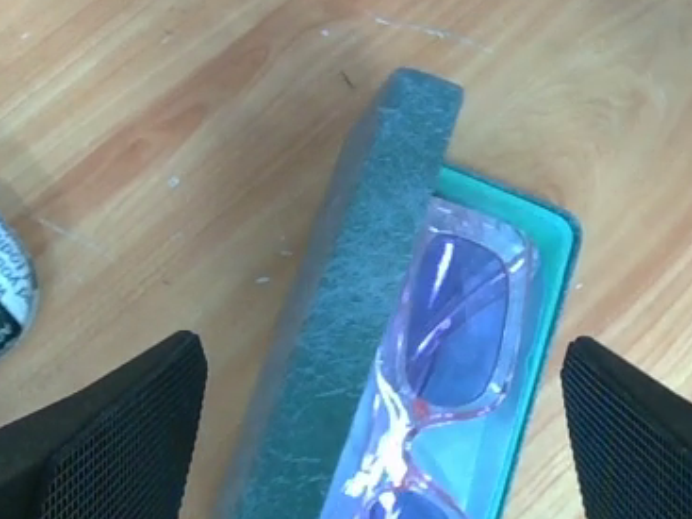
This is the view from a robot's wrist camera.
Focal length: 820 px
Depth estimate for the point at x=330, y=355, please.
17.1 centimeters, roughly.
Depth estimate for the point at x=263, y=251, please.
25.4 centimeters, roughly.
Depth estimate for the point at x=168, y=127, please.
25.2 centimeters, roughly.
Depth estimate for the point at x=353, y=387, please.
17.1 centimeters, roughly.
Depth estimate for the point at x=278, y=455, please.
16.8 centimeters, roughly.
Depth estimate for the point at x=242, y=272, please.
25.3 centimeters, roughly.
